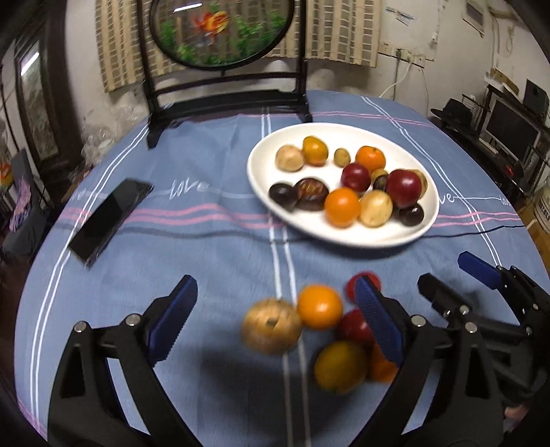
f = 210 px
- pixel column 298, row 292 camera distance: 174 mm
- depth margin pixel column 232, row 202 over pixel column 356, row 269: 61 mm
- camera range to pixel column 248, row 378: 125 mm
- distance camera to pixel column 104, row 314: 146 mm
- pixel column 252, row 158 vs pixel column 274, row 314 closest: Pixel column 274, row 314
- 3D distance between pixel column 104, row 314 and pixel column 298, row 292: 200 mm
